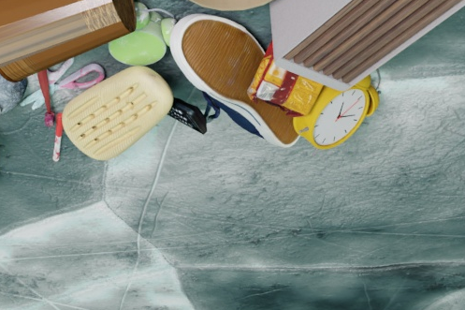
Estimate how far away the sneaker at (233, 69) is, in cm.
122.3
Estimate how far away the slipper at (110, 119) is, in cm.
126.8
